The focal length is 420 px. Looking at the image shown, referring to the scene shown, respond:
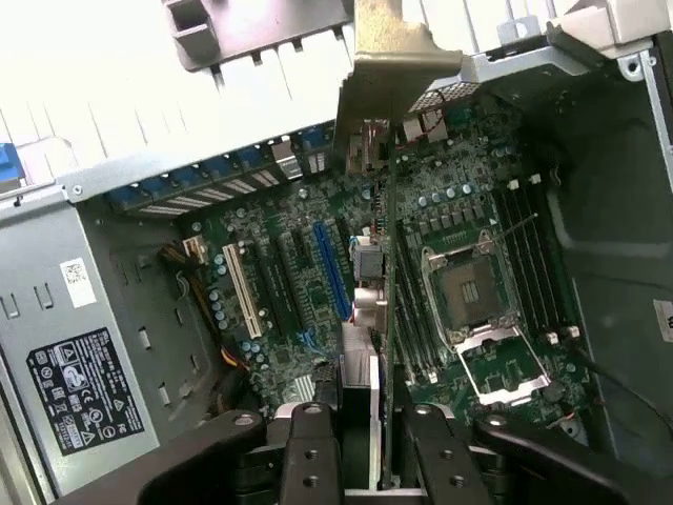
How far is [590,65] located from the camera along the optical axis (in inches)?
9.37

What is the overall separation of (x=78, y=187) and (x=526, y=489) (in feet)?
0.791

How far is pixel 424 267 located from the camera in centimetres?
37.8

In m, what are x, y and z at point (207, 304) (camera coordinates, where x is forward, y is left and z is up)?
(0.370, 0.114, -0.042)

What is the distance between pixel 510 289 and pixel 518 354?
0.202ft

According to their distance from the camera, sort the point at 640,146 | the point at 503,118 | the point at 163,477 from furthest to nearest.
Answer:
1. the point at 503,118
2. the point at 640,146
3. the point at 163,477

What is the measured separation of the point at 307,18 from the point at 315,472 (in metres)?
0.398

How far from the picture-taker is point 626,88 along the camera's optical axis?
0.244 meters

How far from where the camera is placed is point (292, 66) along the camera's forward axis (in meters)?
0.384

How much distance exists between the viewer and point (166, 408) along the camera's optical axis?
260mm

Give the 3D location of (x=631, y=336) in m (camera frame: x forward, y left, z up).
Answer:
(0.321, -0.232, -0.061)

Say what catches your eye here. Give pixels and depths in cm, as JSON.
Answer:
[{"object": "motherboard", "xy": [285, 264], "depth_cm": 37.6}]

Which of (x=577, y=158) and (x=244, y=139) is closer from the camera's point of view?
(x=244, y=139)

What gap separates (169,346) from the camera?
291 millimetres

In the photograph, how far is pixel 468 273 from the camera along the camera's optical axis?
37.9 cm

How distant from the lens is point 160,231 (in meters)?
0.331

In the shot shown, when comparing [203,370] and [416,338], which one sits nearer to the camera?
[203,370]

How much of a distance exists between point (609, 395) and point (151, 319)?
39.6 centimetres
